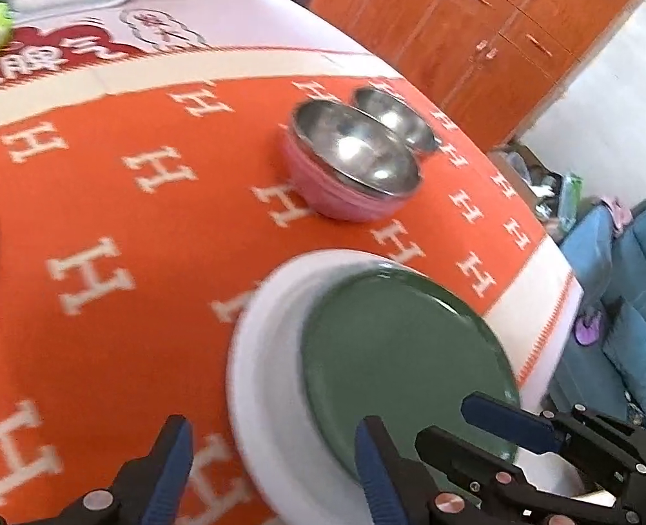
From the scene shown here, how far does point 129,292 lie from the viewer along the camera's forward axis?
0.735ft

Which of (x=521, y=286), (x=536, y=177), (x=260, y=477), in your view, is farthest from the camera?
(x=536, y=177)

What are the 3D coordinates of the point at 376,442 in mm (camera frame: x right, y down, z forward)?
(16, 49, 101)

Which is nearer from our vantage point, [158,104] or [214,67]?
[158,104]

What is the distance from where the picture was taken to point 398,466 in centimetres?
8.9

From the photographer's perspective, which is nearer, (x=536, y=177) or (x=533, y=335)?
(x=533, y=335)

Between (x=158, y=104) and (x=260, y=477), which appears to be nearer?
(x=260, y=477)

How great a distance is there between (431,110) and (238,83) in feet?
1.197

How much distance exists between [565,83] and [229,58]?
69.40 inches

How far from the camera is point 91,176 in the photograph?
26.1 centimetres

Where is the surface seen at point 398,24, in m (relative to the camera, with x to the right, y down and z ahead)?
(0.429, -1.260, 1.798)

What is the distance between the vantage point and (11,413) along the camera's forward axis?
0.488 ft

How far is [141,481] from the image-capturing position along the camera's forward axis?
0.075 meters

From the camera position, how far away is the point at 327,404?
20.6 cm

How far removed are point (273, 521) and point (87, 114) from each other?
35.7cm

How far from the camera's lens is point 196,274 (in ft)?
0.831

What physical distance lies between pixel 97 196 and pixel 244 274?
0.408 ft

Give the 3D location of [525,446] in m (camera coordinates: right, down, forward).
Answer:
(0.110, 0.090, 0.173)

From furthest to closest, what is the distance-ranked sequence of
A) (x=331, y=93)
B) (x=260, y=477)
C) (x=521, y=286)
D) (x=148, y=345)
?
(x=331, y=93) > (x=521, y=286) > (x=148, y=345) > (x=260, y=477)

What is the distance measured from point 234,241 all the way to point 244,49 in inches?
13.96

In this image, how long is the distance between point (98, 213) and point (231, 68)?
28.8 cm

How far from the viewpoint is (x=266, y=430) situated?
197 mm

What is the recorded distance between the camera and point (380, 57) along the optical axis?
76.58 inches
